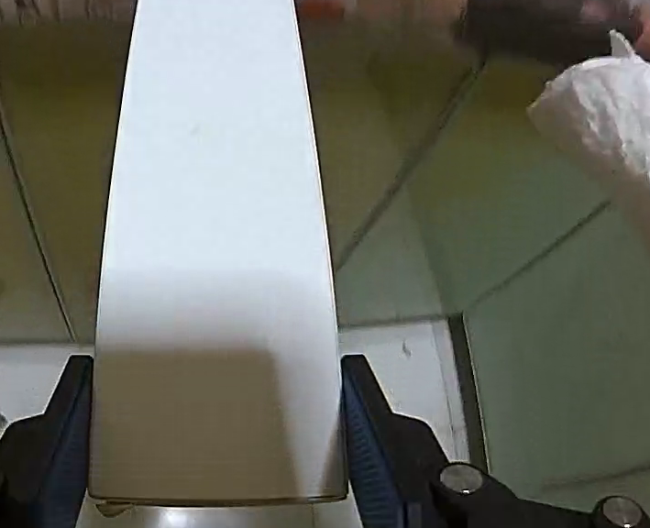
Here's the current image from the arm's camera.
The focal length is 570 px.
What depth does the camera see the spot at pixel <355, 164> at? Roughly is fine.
18 inches or so.
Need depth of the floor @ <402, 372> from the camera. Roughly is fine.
I'd estimate 39 inches.
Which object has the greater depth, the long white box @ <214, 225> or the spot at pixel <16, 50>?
It would be the spot at pixel <16, 50>.
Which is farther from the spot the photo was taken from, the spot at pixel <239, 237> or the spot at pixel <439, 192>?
That would be the spot at pixel <439, 192>.
